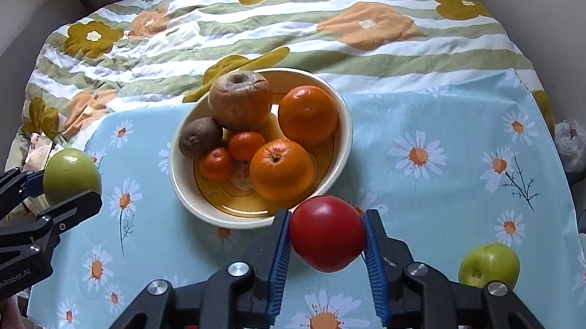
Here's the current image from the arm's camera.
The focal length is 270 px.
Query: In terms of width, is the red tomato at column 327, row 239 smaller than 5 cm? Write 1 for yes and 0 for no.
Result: 1
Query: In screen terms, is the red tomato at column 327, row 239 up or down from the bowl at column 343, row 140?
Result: down
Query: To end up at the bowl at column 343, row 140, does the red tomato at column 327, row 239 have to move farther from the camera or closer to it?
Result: farther
